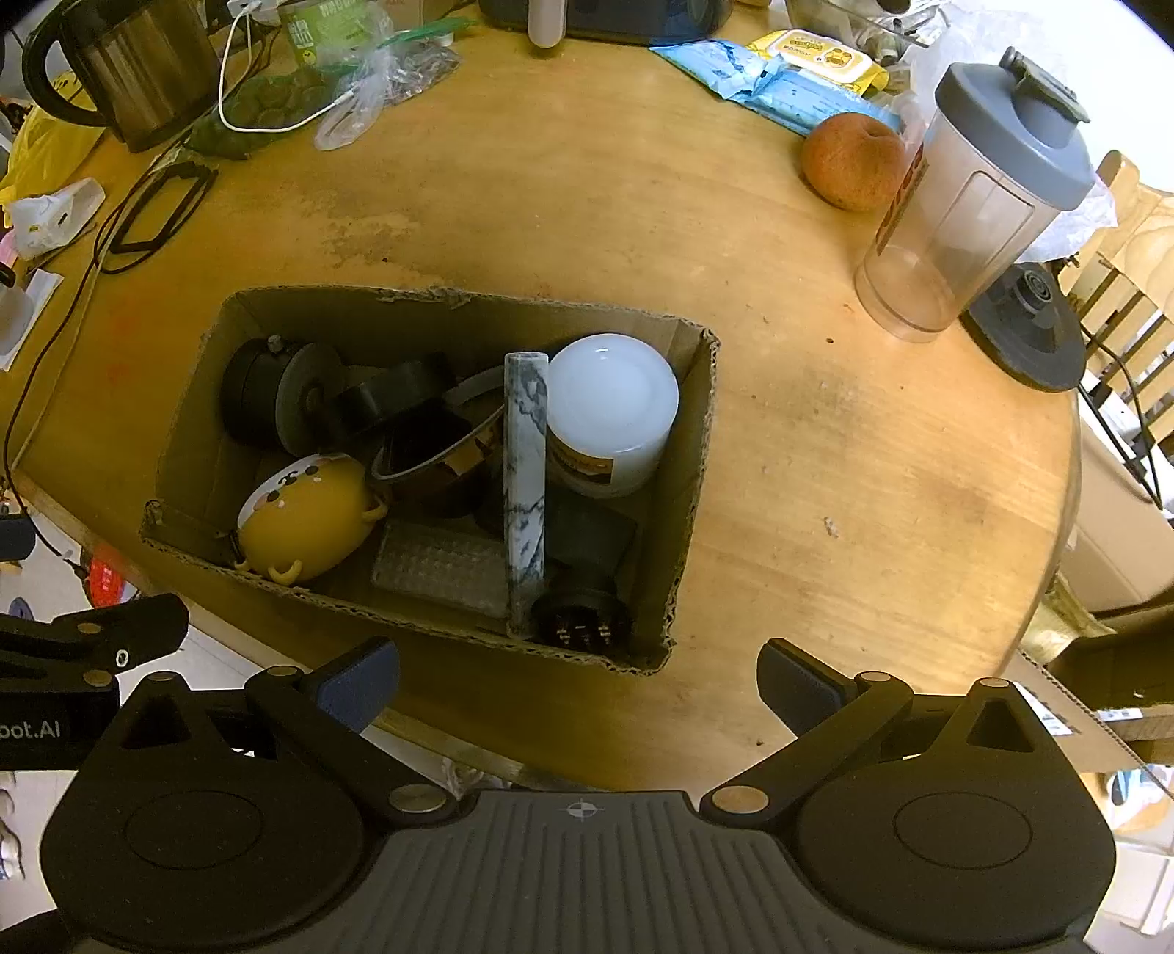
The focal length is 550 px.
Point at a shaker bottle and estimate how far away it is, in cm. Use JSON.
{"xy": [976, 191], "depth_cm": 17.9}
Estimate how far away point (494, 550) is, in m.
0.26
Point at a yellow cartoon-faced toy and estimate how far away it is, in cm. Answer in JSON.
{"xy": [304, 518], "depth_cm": 21.2}
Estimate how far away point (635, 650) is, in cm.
21.1
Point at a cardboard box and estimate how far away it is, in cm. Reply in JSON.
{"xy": [690, 470], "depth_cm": 20.0}
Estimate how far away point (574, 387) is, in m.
0.21
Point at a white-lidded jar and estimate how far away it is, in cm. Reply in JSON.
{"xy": [613, 408], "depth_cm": 21.1}
